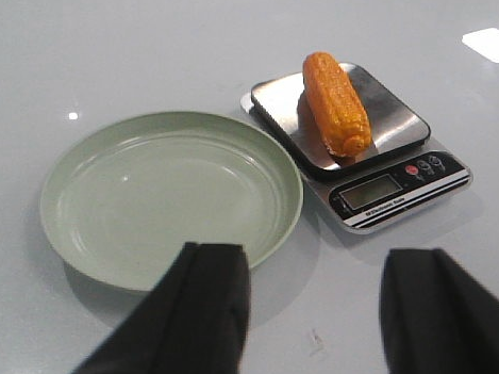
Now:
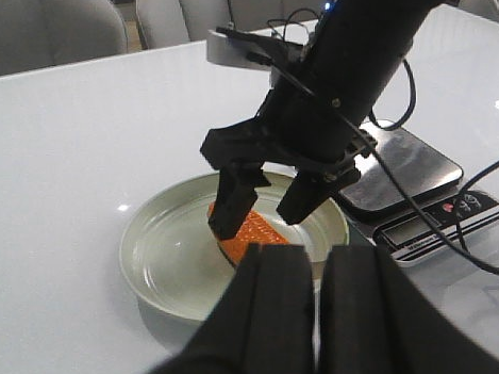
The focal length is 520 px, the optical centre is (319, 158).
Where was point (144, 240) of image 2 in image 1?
[71, 189]
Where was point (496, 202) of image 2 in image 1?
[461, 167]
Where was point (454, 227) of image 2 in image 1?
[416, 192]
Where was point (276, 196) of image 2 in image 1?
[226, 143]
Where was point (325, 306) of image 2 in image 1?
on the gripper
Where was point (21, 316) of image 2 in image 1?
out of view
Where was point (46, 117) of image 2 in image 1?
out of view
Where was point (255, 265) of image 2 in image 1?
on the gripper
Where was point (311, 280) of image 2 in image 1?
on the gripper
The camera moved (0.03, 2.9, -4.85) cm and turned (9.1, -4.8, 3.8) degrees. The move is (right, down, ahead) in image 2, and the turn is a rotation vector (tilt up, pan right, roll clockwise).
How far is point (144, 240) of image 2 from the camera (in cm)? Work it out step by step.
Match in image 1: (71, 189)
Lens distortion: small
With the camera's turn undone = (71, 189) rotated by (-9.1, 4.8, -3.8) degrees = (123, 286)
Parallax in y = 286 - 240 = 46 px
Pixels from centre = 286 - 158 = 128 px
Depth = (focal length · move down - pixels from centre · move ahead) / parallax = (520 · 2.9 - 128 · (-4.85)) / 46 = (1508 - (-620.8)) / 46 = 2128.8 / 46 = 46.3 cm
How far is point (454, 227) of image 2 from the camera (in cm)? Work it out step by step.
Match in image 1: (416, 192)
Lens distortion: small
With the camera's turn undone = (416, 192) rotated by (-9.1, 4.8, -3.8) degrees = (470, 270)
Parallax in y = 270 - 227 = 43 px
Pixels from centre = 270 - 158 = 112 px
Depth = (focal length · move down - pixels from centre · move ahead) / parallax = (520 · 2.9 - 112 · (-4.85)) / 43 = (1508 - (-543.2)) / 43 = 2051.2 / 43 = 47.7 cm
